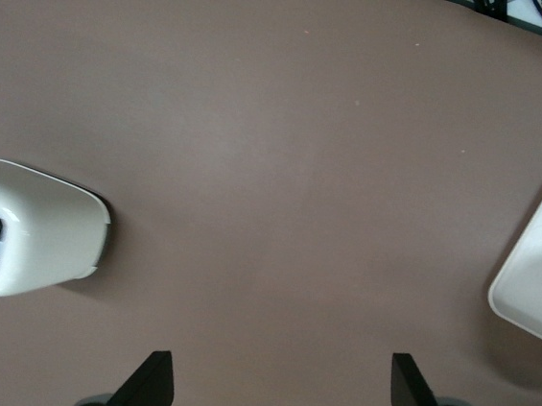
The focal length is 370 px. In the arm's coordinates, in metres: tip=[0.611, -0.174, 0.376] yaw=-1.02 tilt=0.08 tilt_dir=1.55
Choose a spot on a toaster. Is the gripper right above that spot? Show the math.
Toaster: pixel (43, 235)
Spot straight below the gripper: (315, 264)
Error right in the picture: about -0.312 m
Error up in the picture: about 0.054 m
Picture right, in the arm's axes = (cos(yaw), sin(yaw)) = (cos(-1.02), sin(-1.02)) = (0.523, -0.852)
Picture up, in the arm's axes = (-sin(yaw), cos(yaw)) = (0.852, 0.523)
Move = error right * picture right + error up * picture up = -0.312 * (0.523, -0.852) + 0.054 * (0.852, 0.523) = (-0.117, 0.294) m
Goal = tip + move = (0.611, -0.174) + (-0.117, 0.294) = (0.494, 0.120) m
Distance to move = sqrt((-0.117)^2 + 0.294^2) = 0.316 m
Lined up (within 0.02 m)? 0.316 >= 0.02, so no
